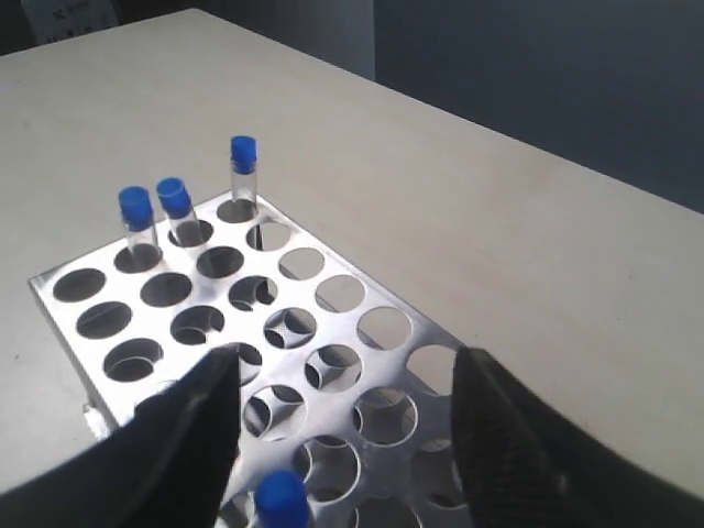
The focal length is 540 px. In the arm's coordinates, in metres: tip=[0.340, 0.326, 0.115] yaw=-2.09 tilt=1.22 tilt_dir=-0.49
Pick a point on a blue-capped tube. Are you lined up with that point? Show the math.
Blue-capped tube: at (174, 198)
Going straight down, the gripper lands at: (356, 504)
Offset right in the image ~ -0.073 m
Offset up in the image ~ 0.112 m
Image right, in the arm's axes = (cos(yaw), sin(yaw)) = (cos(-2.09), sin(-2.09)) = (-0.496, -0.868)
Image up, in the arm's axes = (-sin(yaw), cos(yaw)) = (0.868, -0.496)
Move = offset right * image right + offset up * image up = -0.073 * (-0.496, -0.868) + 0.112 * (0.868, -0.496) = (0.133, 0.008) m
Target = tip + move = (0.340, 0.326) + (0.133, 0.008) = (0.473, 0.334) m
Length of the move = sqrt(0.133**2 + 0.008**2) = 0.133 m
Lined up (within 0.02 m)? 0.133 >= 0.02, so no
